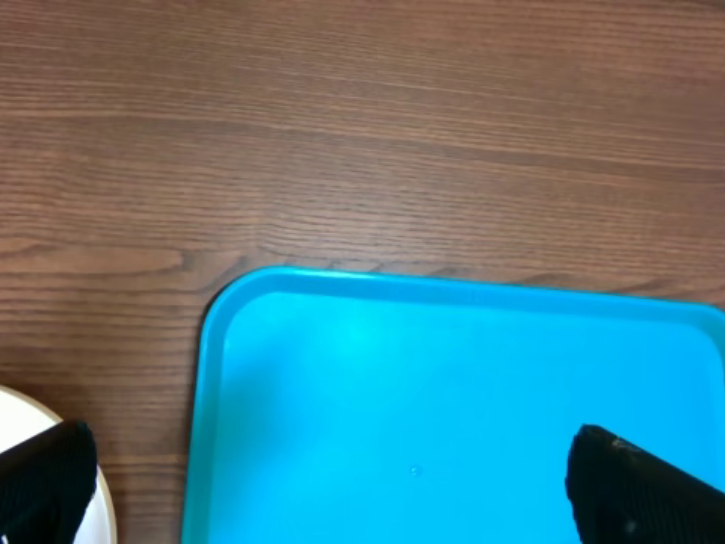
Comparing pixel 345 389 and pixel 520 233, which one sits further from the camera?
pixel 520 233

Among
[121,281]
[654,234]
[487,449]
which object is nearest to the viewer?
[121,281]

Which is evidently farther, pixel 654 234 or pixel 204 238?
pixel 654 234

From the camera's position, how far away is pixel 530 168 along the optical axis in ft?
1.27

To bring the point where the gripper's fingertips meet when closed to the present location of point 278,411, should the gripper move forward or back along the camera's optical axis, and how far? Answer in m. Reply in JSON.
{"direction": "forward", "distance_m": 0.209}

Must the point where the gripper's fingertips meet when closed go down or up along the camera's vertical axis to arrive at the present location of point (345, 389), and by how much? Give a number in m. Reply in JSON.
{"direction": "down", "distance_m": 0.042}

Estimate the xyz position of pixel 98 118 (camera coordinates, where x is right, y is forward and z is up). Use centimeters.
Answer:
(-16.8, 30.1, 9.8)

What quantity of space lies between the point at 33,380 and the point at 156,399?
0.226ft

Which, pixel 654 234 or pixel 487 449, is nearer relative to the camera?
pixel 487 449

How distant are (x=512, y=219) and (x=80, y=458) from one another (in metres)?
0.34

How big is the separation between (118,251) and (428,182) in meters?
0.21

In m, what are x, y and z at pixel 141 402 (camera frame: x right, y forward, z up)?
(-0.132, 0.283, -0.078)

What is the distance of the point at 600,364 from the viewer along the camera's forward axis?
1.226 ft

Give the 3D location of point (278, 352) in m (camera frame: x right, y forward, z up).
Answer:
(-0.054, 0.309, -0.051)

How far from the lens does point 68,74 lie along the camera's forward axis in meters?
0.30

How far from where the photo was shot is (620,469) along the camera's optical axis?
8.1 centimetres

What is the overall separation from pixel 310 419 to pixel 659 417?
0.27 meters

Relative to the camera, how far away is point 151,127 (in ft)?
1.01

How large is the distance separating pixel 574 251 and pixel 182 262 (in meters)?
0.29

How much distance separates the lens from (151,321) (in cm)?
29.2

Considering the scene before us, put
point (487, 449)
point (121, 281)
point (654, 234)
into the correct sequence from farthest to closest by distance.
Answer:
point (654, 234) > point (487, 449) > point (121, 281)

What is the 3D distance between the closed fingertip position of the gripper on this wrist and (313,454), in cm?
22.7

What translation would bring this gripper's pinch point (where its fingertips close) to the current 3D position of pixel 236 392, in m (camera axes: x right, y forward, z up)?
(-0.071, 0.203, -0.040)

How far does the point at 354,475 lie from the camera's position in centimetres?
31.1

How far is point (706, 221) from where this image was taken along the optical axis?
42.7 centimetres

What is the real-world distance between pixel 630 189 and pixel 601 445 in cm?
38.0

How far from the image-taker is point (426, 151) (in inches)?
14.27
